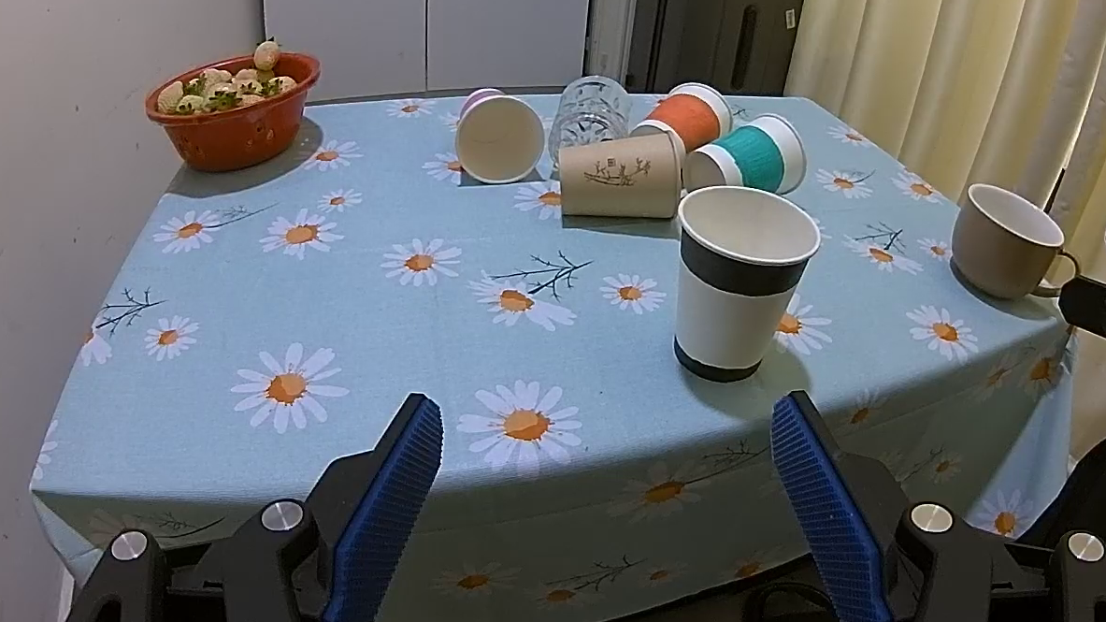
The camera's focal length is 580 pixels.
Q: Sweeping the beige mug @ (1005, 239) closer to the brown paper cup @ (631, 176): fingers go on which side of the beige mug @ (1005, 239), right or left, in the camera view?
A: right
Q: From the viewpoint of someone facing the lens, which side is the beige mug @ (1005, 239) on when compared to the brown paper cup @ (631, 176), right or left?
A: left
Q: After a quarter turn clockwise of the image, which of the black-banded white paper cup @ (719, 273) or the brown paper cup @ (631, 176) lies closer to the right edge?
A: the brown paper cup
